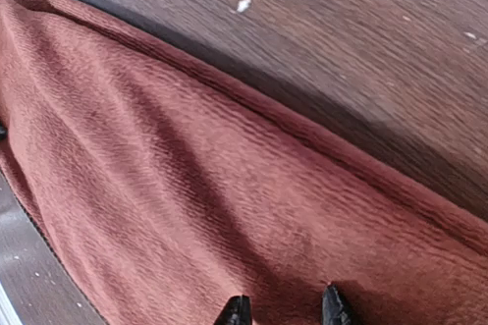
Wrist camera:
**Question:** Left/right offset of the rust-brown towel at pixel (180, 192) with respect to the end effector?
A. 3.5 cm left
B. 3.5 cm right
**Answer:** A

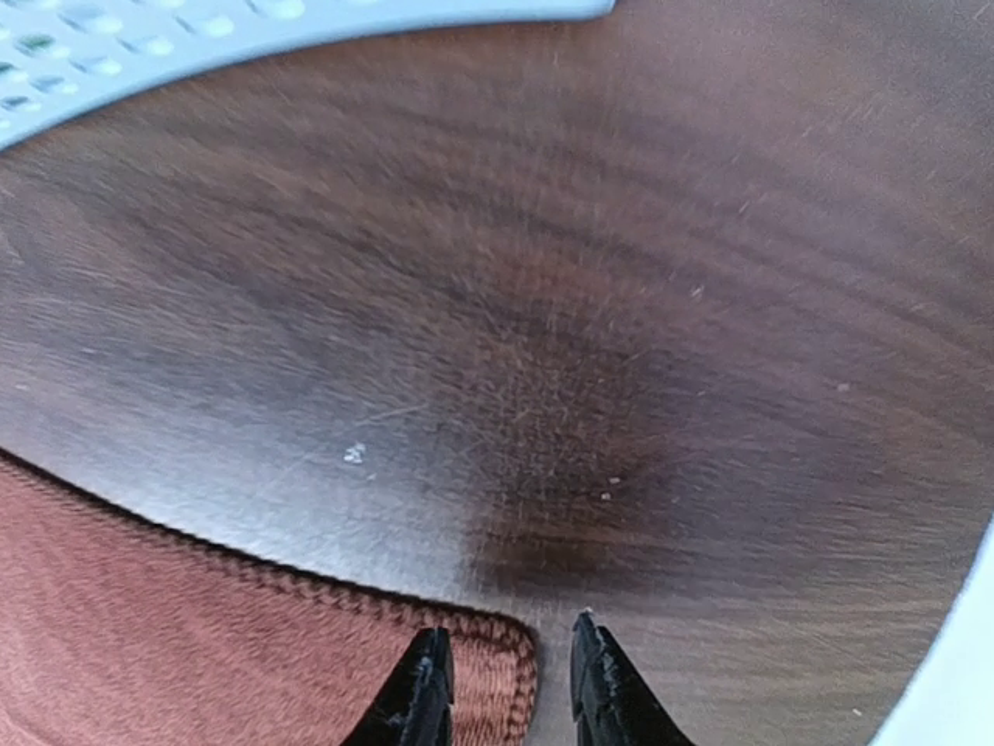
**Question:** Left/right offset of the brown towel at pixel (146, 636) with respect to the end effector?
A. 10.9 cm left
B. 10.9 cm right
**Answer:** A

